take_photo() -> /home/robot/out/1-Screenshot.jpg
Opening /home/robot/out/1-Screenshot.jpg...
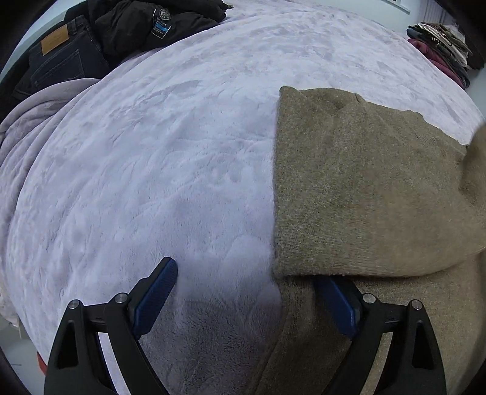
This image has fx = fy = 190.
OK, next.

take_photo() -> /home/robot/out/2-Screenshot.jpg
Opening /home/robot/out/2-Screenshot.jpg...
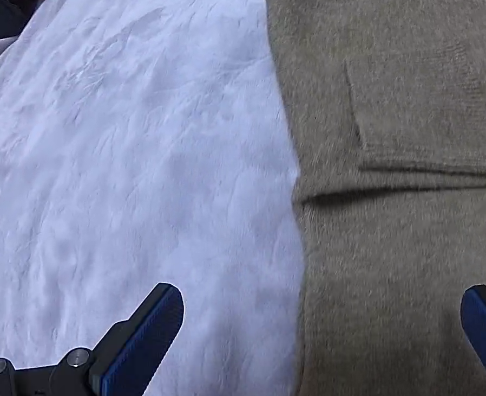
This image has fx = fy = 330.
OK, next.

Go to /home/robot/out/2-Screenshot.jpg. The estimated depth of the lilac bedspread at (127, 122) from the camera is 23.9 centimeters.
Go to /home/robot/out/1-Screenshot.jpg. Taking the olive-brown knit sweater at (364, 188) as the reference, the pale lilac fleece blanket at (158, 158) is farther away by 4.0 centimeters.
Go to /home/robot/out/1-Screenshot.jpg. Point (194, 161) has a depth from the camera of 14.0 centimeters.
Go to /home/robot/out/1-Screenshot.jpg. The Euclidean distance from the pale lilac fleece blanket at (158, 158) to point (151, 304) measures 11.9 centimeters.
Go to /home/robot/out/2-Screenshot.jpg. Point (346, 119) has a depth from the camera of 16.4 centimeters.
